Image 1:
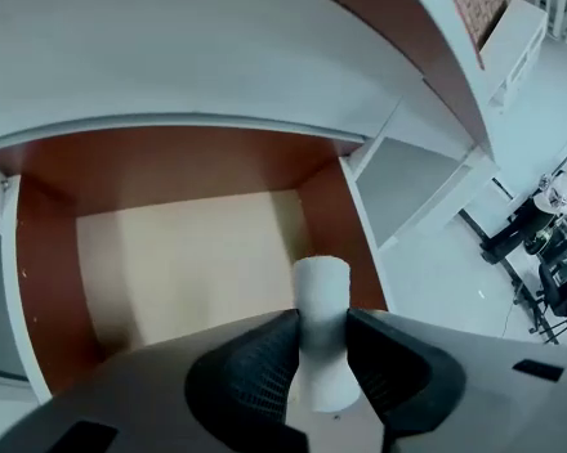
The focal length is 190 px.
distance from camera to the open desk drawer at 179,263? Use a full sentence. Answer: The open desk drawer at 179,263 has a depth from the camera of 215 millimetres.
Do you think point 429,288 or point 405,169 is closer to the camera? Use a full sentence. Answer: Between point 429,288 and point 405,169, the one closer to the camera is point 405,169.
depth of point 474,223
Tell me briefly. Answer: The distance from the camera to point 474,223 is 1823 millimetres.
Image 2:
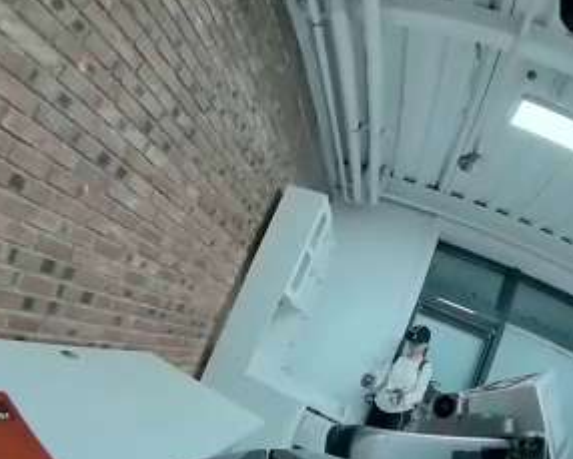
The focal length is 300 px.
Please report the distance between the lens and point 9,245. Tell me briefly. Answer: The camera's distance to point 9,245 comes out to 636 millimetres.
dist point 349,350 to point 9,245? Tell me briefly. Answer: The distance of point 349,350 from point 9,245 is about 2719 millimetres.
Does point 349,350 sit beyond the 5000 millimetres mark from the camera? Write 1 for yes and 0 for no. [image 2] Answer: 0
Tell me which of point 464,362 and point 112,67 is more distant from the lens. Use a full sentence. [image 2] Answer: Comparing point 112,67 and point 464,362, the more distant object is point 464,362.
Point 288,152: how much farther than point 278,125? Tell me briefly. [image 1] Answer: The extra depth of point 288,152 over point 278,125 is 40 millimetres.
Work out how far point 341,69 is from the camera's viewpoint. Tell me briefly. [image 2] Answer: The range from the camera to point 341,69 is 1806 millimetres.
